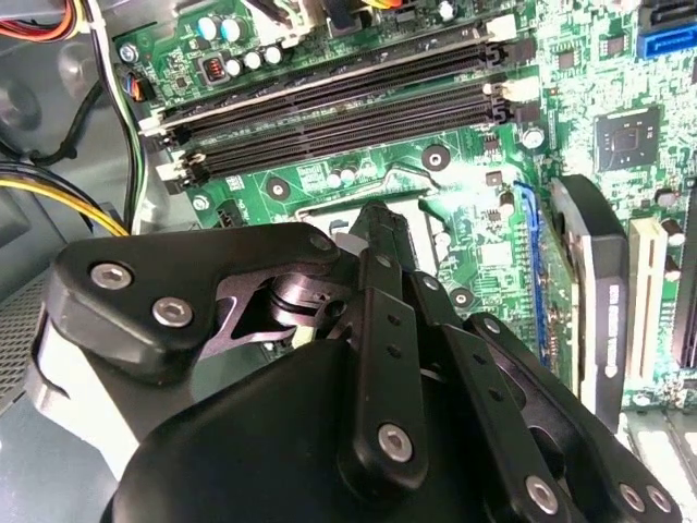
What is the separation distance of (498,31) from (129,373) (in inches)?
5.43

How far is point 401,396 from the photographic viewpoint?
0.073 m

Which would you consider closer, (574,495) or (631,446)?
(574,495)

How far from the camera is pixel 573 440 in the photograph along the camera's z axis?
0.091 m

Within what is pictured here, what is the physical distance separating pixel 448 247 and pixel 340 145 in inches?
2.77

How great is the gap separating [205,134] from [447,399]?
16.1cm

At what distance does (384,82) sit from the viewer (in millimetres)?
165

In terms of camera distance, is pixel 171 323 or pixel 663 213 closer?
pixel 171 323

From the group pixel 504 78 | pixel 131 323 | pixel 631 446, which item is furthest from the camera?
pixel 631 446

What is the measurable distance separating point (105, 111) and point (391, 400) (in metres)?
0.216

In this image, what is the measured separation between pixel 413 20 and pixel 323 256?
4.07 inches

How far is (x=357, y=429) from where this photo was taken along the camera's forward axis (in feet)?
0.206

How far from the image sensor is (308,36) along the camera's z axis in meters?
0.167

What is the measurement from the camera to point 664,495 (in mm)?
83

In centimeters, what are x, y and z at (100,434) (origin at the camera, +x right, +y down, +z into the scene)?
(-4.0, 2.9, 7.0)

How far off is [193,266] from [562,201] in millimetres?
118

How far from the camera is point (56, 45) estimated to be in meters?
0.201

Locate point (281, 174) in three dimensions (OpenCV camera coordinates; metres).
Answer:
(-0.031, -0.040, 0.203)

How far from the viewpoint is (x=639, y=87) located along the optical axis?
15.3cm

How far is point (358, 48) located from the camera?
0.166 meters

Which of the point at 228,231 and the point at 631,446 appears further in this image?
the point at 631,446

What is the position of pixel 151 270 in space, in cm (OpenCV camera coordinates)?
(-3.5, 0.2, 7.7)

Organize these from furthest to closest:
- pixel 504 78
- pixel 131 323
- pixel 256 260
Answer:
pixel 504 78
pixel 256 260
pixel 131 323
